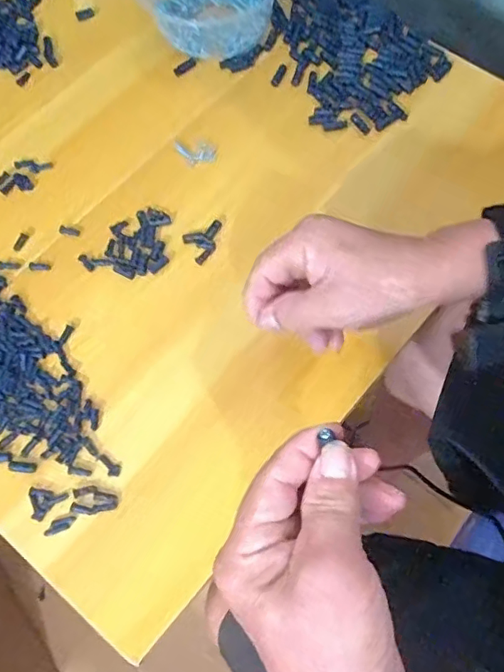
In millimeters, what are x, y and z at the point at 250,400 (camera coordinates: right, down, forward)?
(0, 53, 435)

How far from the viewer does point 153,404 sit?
43.8 cm

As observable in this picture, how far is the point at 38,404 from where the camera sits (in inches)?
17.51

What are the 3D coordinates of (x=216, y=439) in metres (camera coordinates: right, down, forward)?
(-0.027, 0.082, 0.426)

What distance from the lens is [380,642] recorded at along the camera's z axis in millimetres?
198

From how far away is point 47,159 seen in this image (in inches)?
21.58

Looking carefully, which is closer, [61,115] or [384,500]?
[384,500]

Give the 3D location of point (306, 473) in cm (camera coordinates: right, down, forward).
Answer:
(2.5, 6.3, 24.1)

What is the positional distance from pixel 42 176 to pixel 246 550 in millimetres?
435

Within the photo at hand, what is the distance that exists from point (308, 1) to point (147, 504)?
20.25 inches

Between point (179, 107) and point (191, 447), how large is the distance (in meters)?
0.329

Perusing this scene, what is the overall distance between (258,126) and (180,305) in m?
0.197

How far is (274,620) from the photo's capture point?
0.677 ft

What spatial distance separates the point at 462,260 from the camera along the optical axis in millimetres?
322

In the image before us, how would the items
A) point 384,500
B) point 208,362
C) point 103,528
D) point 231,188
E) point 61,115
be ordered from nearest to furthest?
point 384,500 → point 103,528 → point 208,362 → point 231,188 → point 61,115

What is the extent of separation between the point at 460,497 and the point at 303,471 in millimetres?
302

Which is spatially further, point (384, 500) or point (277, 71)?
point (277, 71)

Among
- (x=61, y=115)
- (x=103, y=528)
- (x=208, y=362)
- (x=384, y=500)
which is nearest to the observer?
(x=384, y=500)

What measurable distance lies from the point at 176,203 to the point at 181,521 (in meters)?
0.277

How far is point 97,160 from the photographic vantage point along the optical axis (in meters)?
0.544

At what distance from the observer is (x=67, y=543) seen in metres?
0.399

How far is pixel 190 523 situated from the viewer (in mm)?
405

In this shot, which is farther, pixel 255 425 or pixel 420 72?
pixel 420 72
